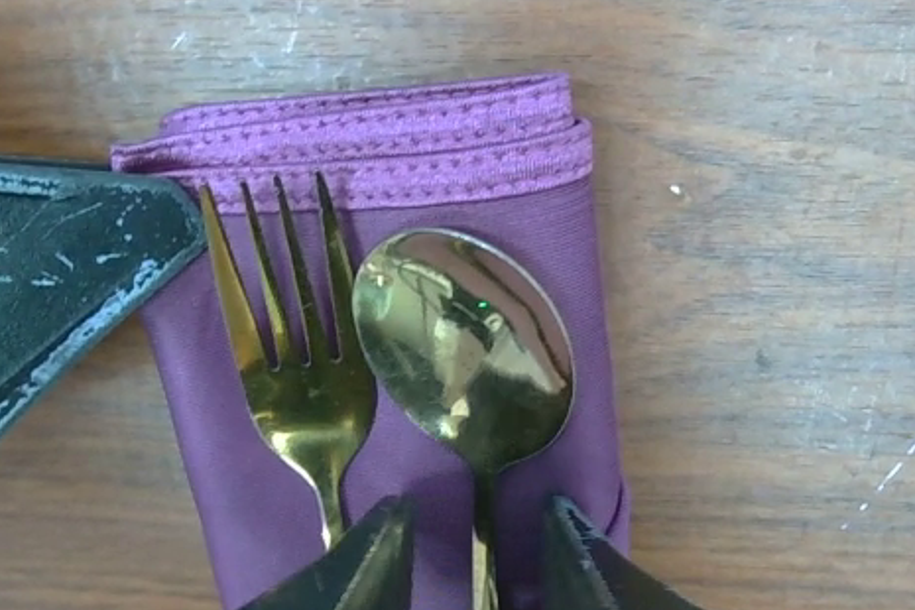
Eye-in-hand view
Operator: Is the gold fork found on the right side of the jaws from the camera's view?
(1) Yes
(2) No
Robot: 2
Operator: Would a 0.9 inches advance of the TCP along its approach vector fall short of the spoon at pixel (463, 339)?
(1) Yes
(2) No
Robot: 2
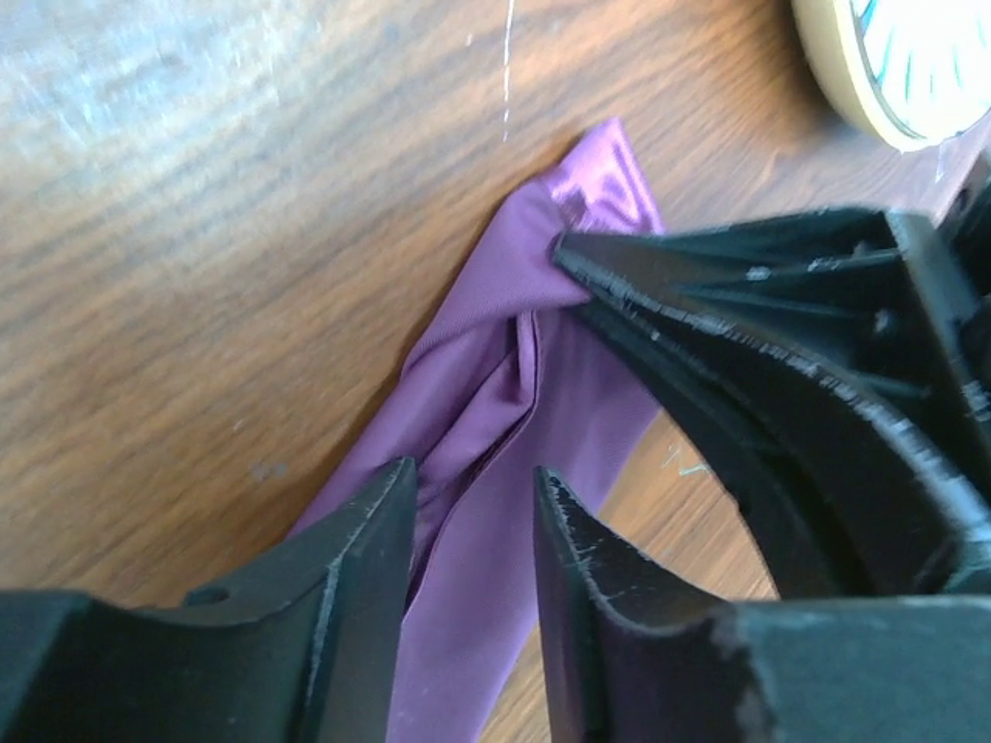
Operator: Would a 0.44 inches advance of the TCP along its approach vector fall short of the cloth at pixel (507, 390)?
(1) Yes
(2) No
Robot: 1
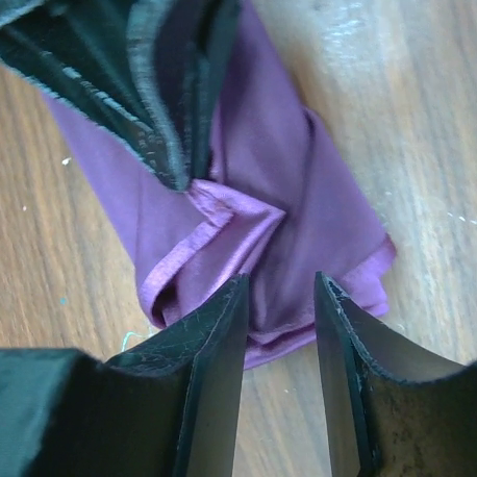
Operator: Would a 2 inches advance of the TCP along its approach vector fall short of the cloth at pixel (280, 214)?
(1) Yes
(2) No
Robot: 2
